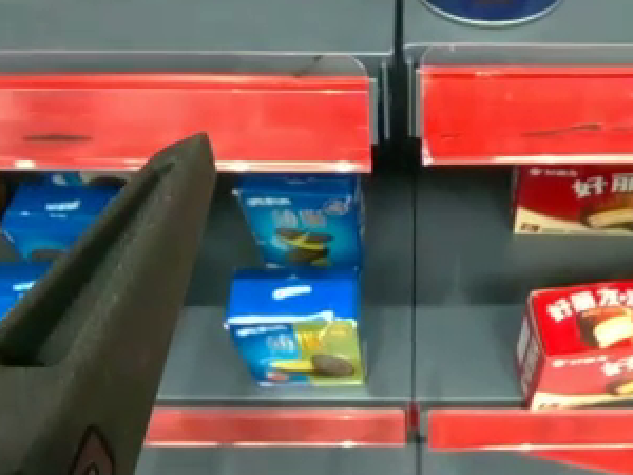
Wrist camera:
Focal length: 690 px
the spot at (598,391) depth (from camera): 58.2cm
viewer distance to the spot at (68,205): 61.8cm
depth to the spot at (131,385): 9.5cm
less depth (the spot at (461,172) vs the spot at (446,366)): the spot at (446,366)
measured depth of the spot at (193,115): 30.3cm
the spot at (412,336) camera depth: 66.9cm
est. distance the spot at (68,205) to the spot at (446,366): 35.9cm
